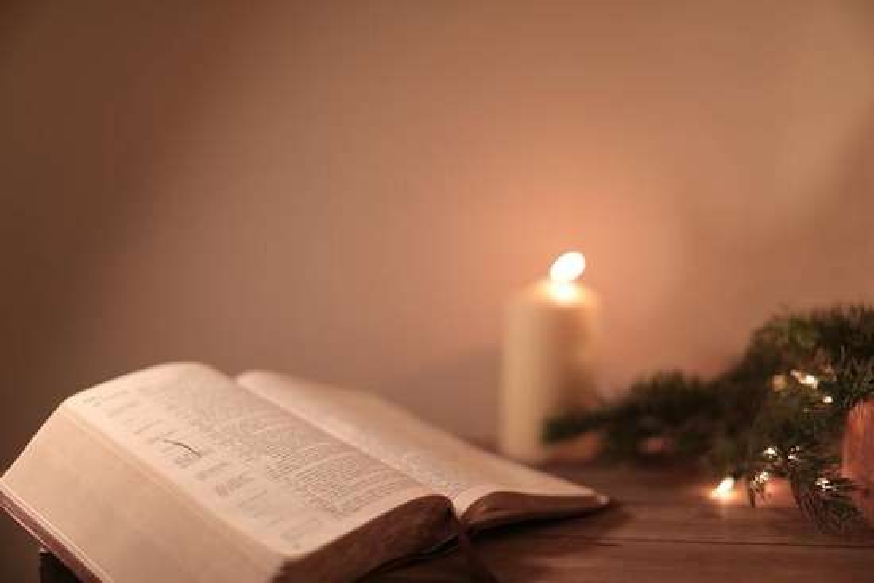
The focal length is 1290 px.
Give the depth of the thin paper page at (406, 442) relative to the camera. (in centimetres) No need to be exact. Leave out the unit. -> 78
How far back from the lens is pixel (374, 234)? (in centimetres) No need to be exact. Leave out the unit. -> 98
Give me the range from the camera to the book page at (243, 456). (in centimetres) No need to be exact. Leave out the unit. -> 69
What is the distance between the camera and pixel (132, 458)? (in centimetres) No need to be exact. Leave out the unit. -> 69
